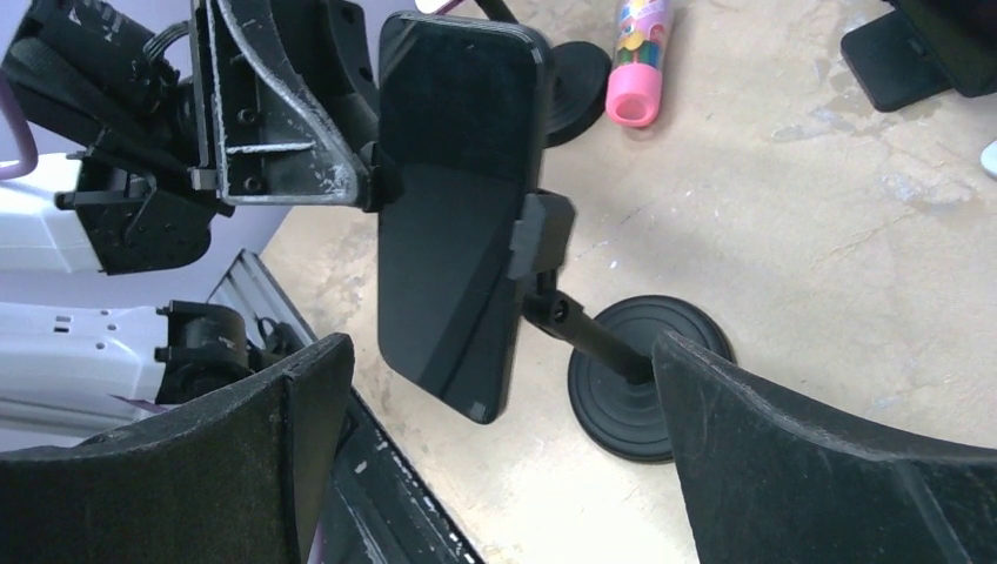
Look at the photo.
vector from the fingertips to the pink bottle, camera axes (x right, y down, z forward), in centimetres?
(10.2, -19.6, 25.2)
